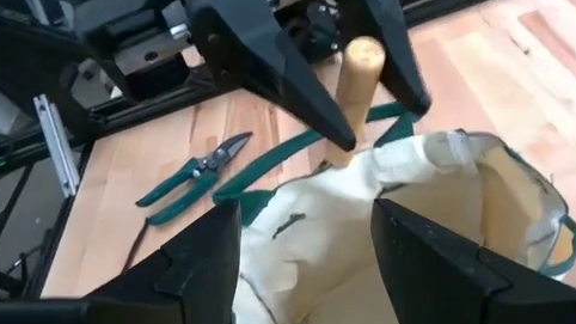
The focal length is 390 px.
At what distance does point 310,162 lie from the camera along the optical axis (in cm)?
43.7

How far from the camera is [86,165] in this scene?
0.598 m

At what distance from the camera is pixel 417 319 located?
0.082 metres

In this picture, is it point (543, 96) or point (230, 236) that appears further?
point (543, 96)

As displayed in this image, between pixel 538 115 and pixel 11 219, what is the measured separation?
251.0cm

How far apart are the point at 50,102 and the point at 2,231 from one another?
196.5 cm

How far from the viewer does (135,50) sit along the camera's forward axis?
0.520 feet

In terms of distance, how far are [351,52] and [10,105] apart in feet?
11.358

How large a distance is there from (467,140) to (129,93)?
18.4 cm

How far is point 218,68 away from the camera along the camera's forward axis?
164 millimetres

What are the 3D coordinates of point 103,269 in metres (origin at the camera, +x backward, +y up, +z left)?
(-0.451, -0.126, 0.218)

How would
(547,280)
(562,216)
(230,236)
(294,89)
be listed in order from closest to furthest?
1. (547,280)
2. (230,236)
3. (294,89)
4. (562,216)

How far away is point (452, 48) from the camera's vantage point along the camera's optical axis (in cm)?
47.0

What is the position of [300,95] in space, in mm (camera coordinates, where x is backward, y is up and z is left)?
(-135, 24, -4)

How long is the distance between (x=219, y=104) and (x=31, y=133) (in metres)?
0.393

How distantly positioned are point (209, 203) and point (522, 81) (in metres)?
0.368

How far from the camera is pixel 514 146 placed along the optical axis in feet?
1.191

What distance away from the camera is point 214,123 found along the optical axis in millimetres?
548

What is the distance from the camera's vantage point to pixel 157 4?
0.497 feet

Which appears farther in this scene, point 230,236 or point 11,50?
point 11,50

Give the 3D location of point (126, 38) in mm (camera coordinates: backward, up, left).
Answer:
(-157, 52, 68)

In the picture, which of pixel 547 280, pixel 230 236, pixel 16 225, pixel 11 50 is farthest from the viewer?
pixel 16 225
